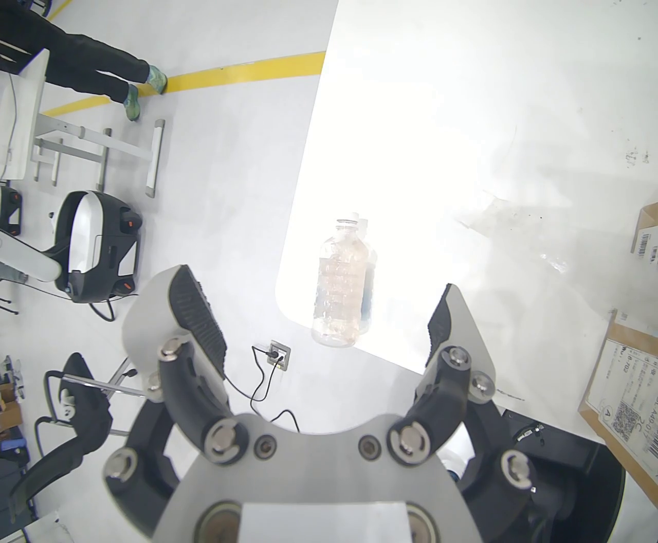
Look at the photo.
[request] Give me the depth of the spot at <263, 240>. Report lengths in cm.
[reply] 118.5 cm
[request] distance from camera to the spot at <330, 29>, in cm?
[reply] 101.3 cm
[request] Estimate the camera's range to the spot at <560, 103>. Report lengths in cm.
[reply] 25.1 cm
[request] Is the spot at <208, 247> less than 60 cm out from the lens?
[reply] No
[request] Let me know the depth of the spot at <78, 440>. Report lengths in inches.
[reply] 41.3 in
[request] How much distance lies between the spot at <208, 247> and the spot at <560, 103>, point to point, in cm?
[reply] 139.9 cm
